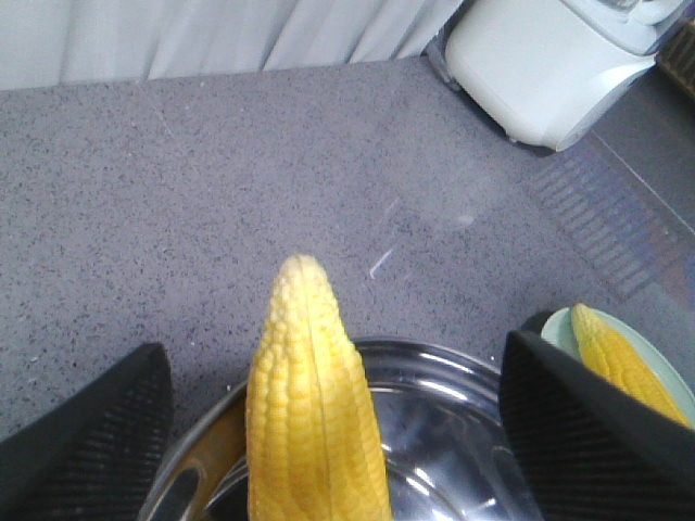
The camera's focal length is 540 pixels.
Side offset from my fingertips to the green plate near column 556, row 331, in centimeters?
Right by 19.6 cm.
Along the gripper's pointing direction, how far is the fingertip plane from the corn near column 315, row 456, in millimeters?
~22 mm.
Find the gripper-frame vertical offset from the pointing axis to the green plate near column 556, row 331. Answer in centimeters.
Down by 17.8 cm.
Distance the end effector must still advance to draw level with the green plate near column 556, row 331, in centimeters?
~30.1 cm.
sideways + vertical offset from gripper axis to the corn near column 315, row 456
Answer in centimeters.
Left by 0.6 cm; down by 4.6 cm.
